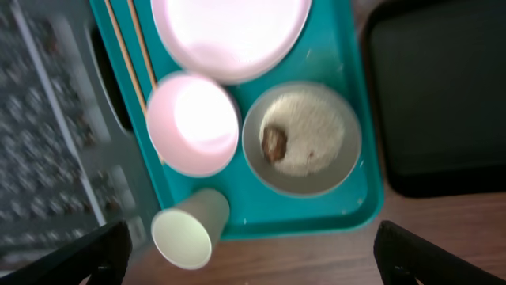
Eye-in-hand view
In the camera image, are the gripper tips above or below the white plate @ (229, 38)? Below.
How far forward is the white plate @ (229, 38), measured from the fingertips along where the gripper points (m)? 0.249 metres.
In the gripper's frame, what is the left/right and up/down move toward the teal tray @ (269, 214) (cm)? Right by 2.4 centimetres, then down by 16.2 centimetres.
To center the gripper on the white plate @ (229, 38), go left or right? Left.
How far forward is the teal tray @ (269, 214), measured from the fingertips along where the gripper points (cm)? 20.4 centimetres.
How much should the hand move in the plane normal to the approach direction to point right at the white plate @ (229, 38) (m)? Left by 0.026 metres, then up by 0.056 metres.
